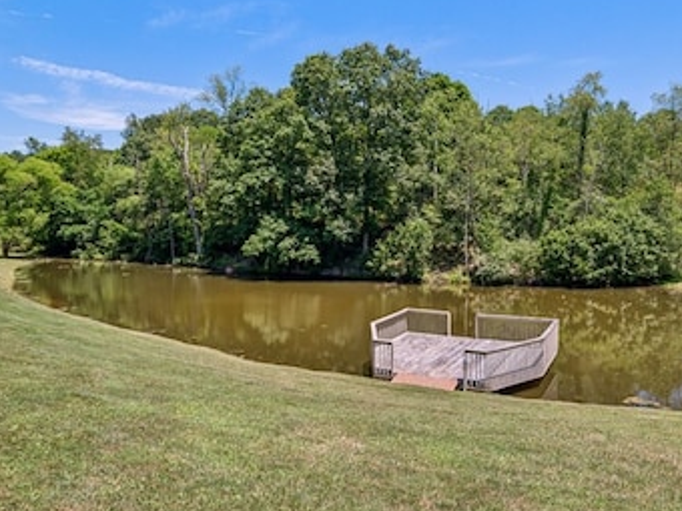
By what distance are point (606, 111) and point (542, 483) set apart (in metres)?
30.2

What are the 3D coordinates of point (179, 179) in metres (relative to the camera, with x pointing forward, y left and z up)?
(40.54, 11.32, 5.57)

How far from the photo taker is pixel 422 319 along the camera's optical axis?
1551 centimetres

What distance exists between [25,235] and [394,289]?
32.4m

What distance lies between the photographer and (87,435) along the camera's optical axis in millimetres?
5872

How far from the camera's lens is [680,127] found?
31.3 metres

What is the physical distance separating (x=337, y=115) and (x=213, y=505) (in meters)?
29.0

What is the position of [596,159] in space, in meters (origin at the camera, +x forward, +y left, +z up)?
(30.13, -15.25, 5.74)

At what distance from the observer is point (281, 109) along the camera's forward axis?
32.8 metres

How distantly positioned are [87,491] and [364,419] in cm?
344

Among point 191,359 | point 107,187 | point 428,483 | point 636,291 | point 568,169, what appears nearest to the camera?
point 428,483

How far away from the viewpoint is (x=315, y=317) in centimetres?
2056

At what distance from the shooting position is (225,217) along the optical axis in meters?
35.8

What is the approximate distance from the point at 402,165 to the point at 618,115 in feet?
44.0

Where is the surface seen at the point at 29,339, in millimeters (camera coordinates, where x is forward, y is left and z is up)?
(11196, 5835, -1580)

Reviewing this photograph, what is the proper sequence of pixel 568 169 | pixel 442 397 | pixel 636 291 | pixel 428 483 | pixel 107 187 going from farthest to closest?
pixel 107 187 > pixel 568 169 > pixel 636 291 > pixel 442 397 > pixel 428 483

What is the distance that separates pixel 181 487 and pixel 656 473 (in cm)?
467

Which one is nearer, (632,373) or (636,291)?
(632,373)

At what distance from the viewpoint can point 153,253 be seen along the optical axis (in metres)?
42.1

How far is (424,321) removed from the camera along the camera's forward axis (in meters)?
15.5

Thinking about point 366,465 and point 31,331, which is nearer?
point 366,465

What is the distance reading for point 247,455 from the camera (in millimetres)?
5657

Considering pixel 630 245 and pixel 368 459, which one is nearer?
pixel 368 459
